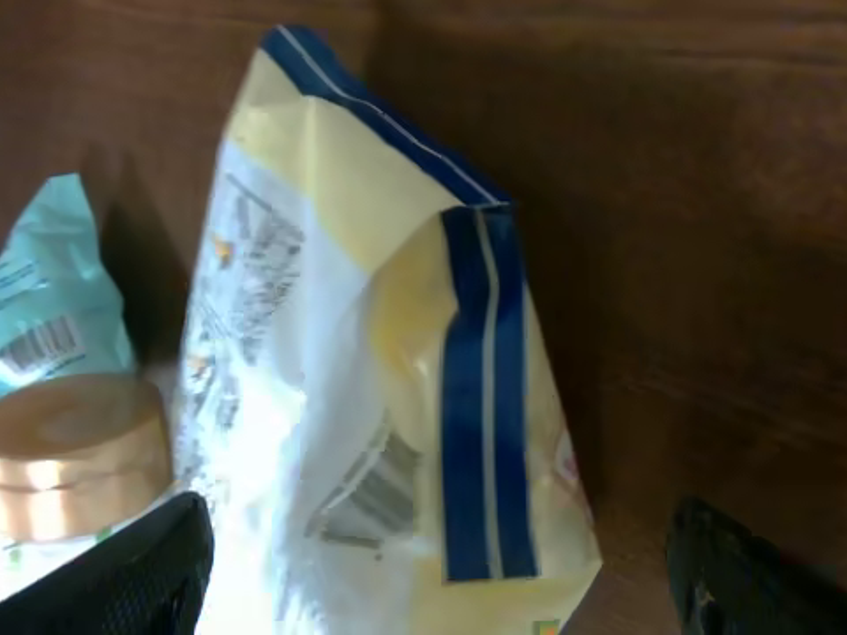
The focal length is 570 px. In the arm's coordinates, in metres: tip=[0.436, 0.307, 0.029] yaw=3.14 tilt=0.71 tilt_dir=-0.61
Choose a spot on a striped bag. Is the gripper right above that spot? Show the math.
Striped bag: pixel (390, 355)
Going straight down, the gripper lands at: (538, 466)
Error right in the picture: about -0.005 m
Error up in the picture: about 0.028 m
Picture right, in the arm's axes = (cos(yaw), sin(yaw)) = (cos(3.14), sin(3.14)) = (-1.000, 0.002)
Picture up, in the arm's axes = (-sin(yaw), cos(yaw)) = (-0.002, -1.000)
Move = error right * picture right + error up * picture up = -0.005 * (-1.000, 0.002) + 0.028 * (-0.002, -1.000) = (0.005, -0.028) m
Target = tip + move = (0.436, 0.307) + (0.005, -0.028) = (0.441, 0.279) m
Length of the move = sqrt(0.005^2 + (-0.028)^2) = 0.028 m
Lined up (within 0.02 m)? 0.028 >= 0.02, so no
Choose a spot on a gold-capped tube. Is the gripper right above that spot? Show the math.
Gold-capped tube: pixel (62, 457)
Going straight down, the gripper lands at: (538, 466)
Error right in the picture: about -0.121 m
Error up in the picture: about -0.009 m
Picture right, in the arm's axes = (cos(yaw), sin(yaw)) = (cos(3.14), sin(3.14)) = (-1.000, 0.002)
Picture up, in the arm's axes = (-sin(yaw), cos(yaw)) = (-0.002, -1.000)
Move = error right * picture right + error up * picture up = -0.121 * (-1.000, 0.002) + (-0.009) * (-0.002, -1.000) = (0.121, 0.009) m
Target = tip + move = (0.436, 0.307) + (0.121, 0.009) = (0.557, 0.316) m
Length of the move = sqrt(0.121^2 + 0.009^2) = 0.121 m
Lined up (within 0.02 m)? 0.121 >= 0.02, so no
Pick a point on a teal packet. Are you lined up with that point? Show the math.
Teal packet: pixel (27, 327)
Going straight down, the gripper lands at: (538, 466)
Error right in the picture: about -0.172 m
Error up in the picture: about 0.025 m
Picture right, in the arm's axes = (cos(yaw), sin(yaw)) = (cos(3.14), sin(3.14)) = (-1.000, 0.002)
Picture up, in the arm's axes = (-sin(yaw), cos(yaw)) = (-0.002, -1.000)
Move = error right * picture right + error up * picture up = -0.172 * (-1.000, 0.002) + 0.025 * (-0.002, -1.000) = (0.172, -0.025) m
Target = tip + move = (0.436, 0.307) + (0.172, -0.025) = (0.608, 0.282) m
Length of the move = sqrt(0.172^2 + (-0.025)^2) = 0.174 m
Lined up (within 0.02 m)? 0.174 >= 0.02, so no
